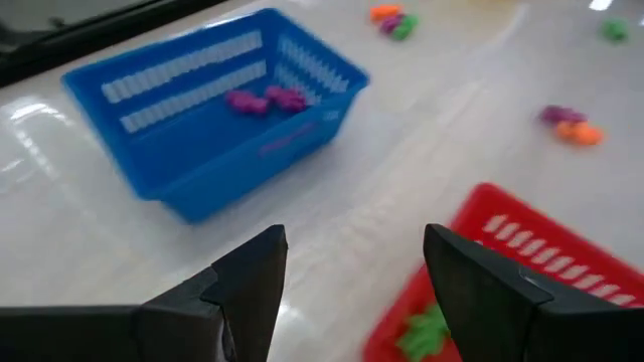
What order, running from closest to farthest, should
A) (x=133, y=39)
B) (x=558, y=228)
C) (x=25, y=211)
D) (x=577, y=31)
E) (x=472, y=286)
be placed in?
(x=472, y=286), (x=558, y=228), (x=25, y=211), (x=133, y=39), (x=577, y=31)

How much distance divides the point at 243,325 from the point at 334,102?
0.170 meters

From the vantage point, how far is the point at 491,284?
70 millimetres

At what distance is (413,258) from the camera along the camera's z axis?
211mm

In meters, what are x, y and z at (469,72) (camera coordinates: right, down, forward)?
(0.144, -0.111, 0.325)

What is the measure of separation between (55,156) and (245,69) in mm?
154

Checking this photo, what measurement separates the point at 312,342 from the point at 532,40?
1.320ft

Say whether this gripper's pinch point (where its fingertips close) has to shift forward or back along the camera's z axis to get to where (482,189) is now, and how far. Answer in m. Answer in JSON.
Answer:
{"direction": "forward", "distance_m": 0.073}

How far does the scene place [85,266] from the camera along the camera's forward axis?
18.7 cm

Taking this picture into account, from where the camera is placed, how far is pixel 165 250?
19.8 cm

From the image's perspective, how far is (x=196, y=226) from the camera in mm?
210

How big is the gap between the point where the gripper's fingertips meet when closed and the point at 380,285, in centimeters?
10.3

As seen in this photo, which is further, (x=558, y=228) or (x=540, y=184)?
(x=540, y=184)

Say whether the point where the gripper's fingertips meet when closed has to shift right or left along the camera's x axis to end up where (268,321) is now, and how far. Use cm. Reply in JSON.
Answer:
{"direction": "left", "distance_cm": 2.5}

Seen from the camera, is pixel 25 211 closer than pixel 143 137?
Yes

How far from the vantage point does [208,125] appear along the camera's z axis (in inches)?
10.30

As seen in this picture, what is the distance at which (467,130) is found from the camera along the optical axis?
279 millimetres

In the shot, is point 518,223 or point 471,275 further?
point 518,223

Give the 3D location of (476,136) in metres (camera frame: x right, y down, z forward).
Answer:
(0.128, -0.040, 0.276)

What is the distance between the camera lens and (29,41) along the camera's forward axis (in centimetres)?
28.0

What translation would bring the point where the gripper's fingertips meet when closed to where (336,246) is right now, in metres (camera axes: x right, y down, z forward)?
(-0.003, 0.022, 0.101)

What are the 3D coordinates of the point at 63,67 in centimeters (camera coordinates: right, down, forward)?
(-22.9, -10.1, 28.2)

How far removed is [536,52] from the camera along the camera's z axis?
1.178ft

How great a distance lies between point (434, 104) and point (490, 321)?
253 mm

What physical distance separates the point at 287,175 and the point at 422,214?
0.329 feet

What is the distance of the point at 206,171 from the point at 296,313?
0.095m

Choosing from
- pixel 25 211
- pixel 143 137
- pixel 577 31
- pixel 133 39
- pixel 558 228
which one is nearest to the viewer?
pixel 558 228
